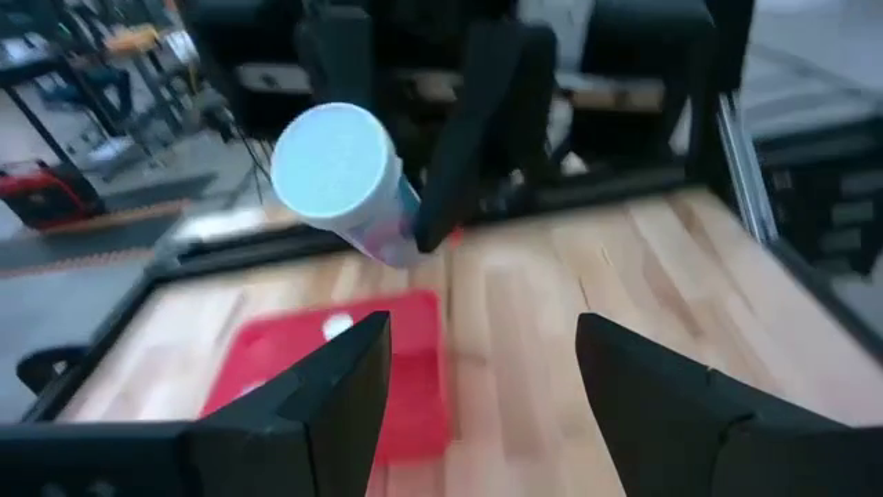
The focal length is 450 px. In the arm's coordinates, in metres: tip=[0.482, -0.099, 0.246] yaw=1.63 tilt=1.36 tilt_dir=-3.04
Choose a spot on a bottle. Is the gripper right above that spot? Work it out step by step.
Bottle: at (340, 176)
Spot straight below the gripper: below the image
Gap right in the image ≈ -0.024 m
Gap up in the image ≈ 0.001 m
Image right, in the arm's axes = (cos(yaw), sin(yaw)) = (cos(1.63), sin(1.63)) = (-0.059, 0.998)
Image up, in the arm's axes = (-sin(yaw), cos(yaw)) = (-0.998, -0.059)
Move = gap right · image right + gap up · image up = -0.024 · (-0.059, 0.998) + 0.001 · (-0.998, -0.059) = (0.000, -0.024) m
New position = tip + move = (0.482, -0.099) + (0.000, -0.024) = (0.482, -0.123) m
Length of the move = √(0.000² + (-0.024)²) = 0.024 m
Lined up (within 0.02 m)? 0.024 ≥ 0.02, so no
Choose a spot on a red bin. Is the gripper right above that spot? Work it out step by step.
Red bin: at (411, 380)
Spot straight below the gripper: below the image
Gap right in the image ≈ -0.080 m
Gap up in the image ≈ 0.184 m
Image right, in the arm's axes = (cos(yaw), sin(yaw)) = (cos(1.63), sin(1.63)) = (-0.059, 0.998)
Image up, in the arm's axes = (-sin(yaw), cos(yaw)) = (-0.998, -0.059)
Move = gap right · image right + gap up · image up = -0.080 · (-0.059, 0.998) + 0.184 · (-0.998, -0.059) = (-0.179, -0.091) m
New position = tip + move = (0.482, -0.099) + (-0.179, -0.091) = (0.303, -0.190) m
Length of the move = √((-0.179)² + (-0.091)²) = 0.201 m
Lined up (within 0.02 m)? 0.201 ≥ 0.02, so no
